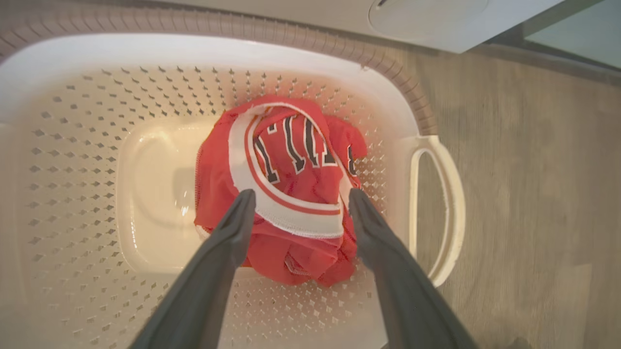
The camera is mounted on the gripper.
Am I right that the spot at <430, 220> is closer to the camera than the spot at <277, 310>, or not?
no

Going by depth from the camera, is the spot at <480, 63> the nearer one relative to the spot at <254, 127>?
no

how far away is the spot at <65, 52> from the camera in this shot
about 14.3 cm

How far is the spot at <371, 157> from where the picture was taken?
about 22.6 cm

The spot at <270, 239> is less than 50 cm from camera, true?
yes

